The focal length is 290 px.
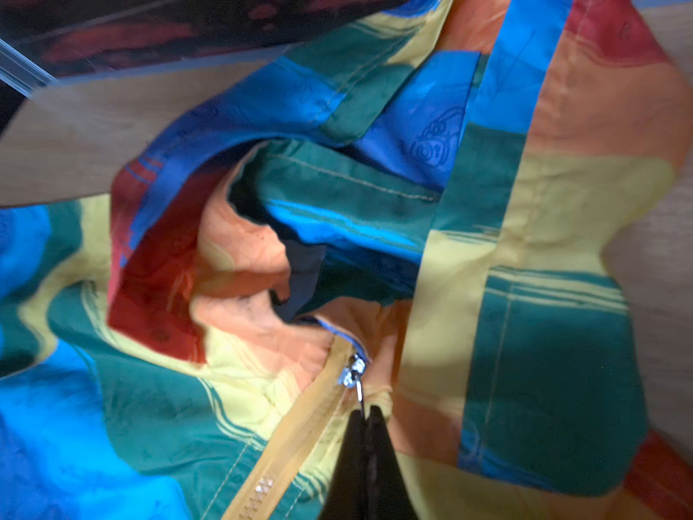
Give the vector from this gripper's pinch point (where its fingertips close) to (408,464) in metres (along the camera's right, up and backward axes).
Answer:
(0.020, -0.018, -0.009)

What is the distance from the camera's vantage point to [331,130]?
0.15 metres

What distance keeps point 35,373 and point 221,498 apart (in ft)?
0.47

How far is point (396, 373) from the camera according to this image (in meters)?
0.11

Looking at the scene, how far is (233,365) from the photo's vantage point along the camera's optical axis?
0.13 meters

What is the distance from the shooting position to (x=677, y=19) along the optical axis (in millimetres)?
127

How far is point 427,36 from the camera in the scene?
16.1 centimetres

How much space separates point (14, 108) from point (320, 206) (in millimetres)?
588

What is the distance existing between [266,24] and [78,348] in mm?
282

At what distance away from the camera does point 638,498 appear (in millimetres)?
91

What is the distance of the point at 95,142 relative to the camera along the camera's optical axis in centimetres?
30.1

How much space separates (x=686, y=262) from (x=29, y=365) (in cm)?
33.3

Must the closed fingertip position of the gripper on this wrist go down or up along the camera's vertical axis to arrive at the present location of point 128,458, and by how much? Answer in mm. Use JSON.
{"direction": "down", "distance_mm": 40}

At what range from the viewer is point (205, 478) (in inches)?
5.26

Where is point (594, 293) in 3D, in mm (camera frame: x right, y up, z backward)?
(85, -11, -98)

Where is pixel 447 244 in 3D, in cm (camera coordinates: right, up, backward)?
(3.9, 0.6, -11.3)

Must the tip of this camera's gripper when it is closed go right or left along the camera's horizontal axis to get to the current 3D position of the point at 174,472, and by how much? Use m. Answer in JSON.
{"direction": "left", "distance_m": 0.082}

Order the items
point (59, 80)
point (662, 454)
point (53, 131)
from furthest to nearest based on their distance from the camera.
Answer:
point (59, 80)
point (53, 131)
point (662, 454)

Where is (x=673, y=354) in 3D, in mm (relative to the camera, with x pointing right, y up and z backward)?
(112, -30, -98)

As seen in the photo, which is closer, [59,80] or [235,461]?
[235,461]

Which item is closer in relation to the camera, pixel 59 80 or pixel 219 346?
pixel 219 346

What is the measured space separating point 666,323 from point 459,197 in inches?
3.21

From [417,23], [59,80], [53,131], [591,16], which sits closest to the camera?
[591,16]

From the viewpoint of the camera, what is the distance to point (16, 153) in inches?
14.35

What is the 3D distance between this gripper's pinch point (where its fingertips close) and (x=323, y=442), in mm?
32

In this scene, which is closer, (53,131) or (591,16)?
(591,16)

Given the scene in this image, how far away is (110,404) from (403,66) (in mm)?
231
